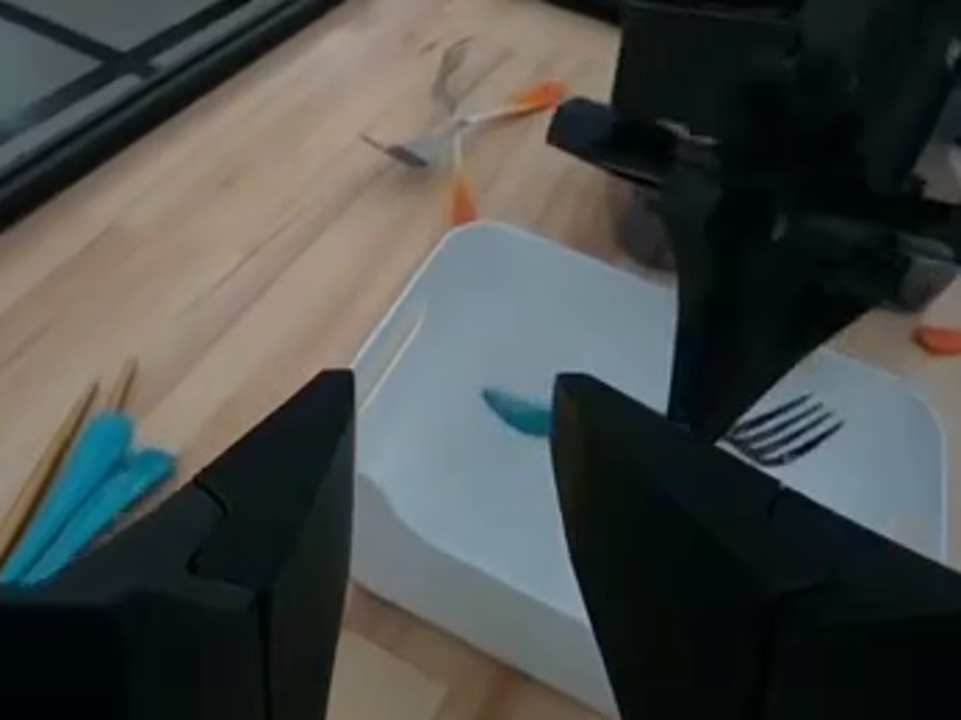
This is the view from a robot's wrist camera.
1. Before grasping, in my camera's picture, do I need to go up or down to point straight at the blue handle near (106, 438)?
Down
2. Along the line the hand is pointing, how far ahead of the fingertips does the blue handle near (106, 438) lie? No need to be exact.
8 inches
3. how much to nudge the hand left or right for the blue handle near (106, 438)
No need to be exact.
Left: 5 inches
